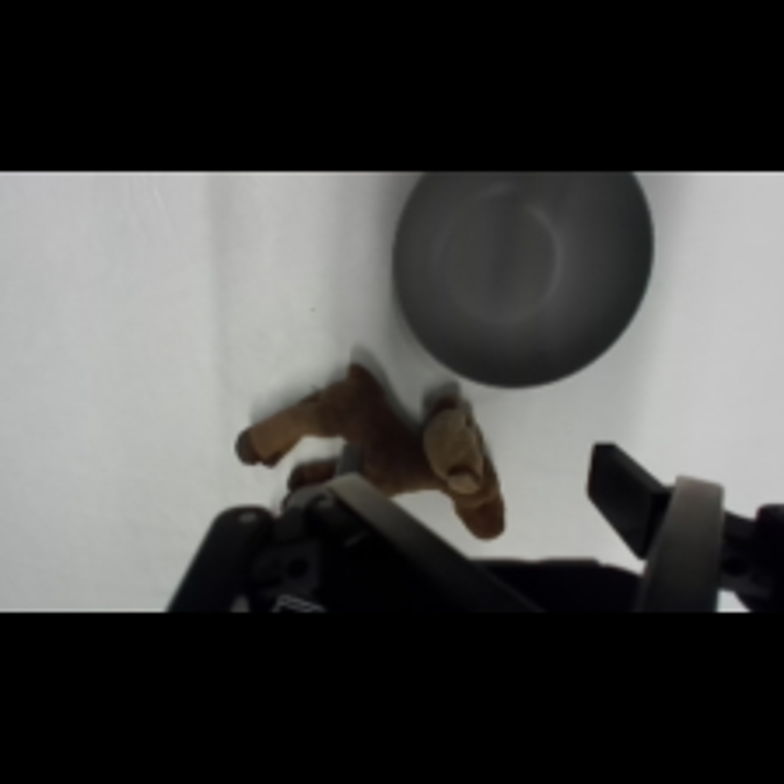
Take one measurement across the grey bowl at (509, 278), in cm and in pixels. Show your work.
True size ≈ 17.9 cm
Edge pixels: (397, 280), (645, 280)
Size in the image = 645 − 397 = 248 px
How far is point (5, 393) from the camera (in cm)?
37.7
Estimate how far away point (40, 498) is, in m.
0.40
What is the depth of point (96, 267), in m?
0.35
